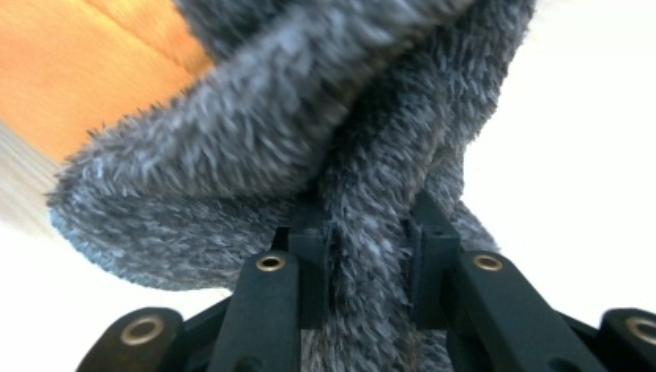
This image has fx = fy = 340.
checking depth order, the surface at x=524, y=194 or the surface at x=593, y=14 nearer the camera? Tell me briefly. The surface at x=524, y=194 is closer.
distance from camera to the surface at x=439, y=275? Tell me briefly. About 7.4 centimetres.
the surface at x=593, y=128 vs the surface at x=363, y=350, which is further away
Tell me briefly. The surface at x=593, y=128 lies farther out.
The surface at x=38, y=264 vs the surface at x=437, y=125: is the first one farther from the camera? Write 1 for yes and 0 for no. 1
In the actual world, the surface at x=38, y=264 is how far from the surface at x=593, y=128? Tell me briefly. Close to 25.6 centimetres.
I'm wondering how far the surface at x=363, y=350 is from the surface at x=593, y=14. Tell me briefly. I'd say 22.4 centimetres.
